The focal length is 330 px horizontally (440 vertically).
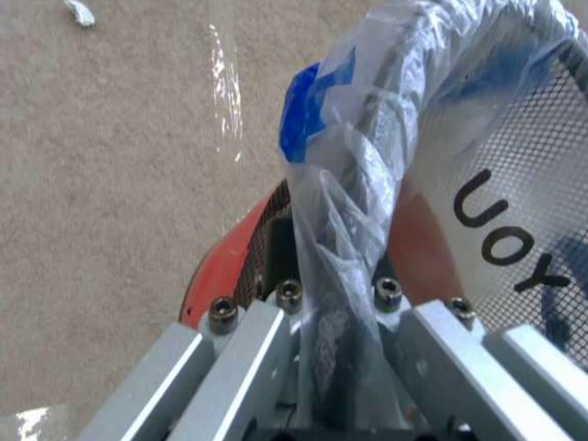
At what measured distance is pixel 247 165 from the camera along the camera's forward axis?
484mm

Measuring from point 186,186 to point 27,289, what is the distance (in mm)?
189

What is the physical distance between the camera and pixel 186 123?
1.501 ft

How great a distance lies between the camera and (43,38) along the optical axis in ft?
1.313

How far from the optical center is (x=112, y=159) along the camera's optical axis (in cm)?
40.3

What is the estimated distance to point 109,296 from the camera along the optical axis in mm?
368

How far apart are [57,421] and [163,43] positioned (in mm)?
376

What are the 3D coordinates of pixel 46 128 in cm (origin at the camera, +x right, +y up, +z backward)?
(-29.3, 8.1, -37.9)

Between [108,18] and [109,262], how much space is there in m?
0.257

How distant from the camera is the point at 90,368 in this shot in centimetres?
34.6

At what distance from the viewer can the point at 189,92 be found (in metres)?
0.470

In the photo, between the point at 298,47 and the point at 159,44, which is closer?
the point at 159,44

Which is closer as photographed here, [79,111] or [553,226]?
[553,226]

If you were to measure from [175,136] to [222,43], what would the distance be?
14.9cm

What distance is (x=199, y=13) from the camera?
51.0cm

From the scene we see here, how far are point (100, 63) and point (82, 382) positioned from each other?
0.972 feet

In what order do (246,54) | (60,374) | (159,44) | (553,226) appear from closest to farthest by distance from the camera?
(553,226) → (60,374) → (159,44) → (246,54)

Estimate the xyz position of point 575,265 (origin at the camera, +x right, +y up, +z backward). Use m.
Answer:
(0.159, -0.019, -0.191)

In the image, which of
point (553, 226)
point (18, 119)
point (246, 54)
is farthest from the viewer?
point (246, 54)

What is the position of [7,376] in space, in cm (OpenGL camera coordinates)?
(-28.0, -11.4, -31.6)

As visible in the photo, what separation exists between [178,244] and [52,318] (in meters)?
0.142

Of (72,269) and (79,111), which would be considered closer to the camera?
(72,269)

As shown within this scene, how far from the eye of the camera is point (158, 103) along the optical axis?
0.447 m
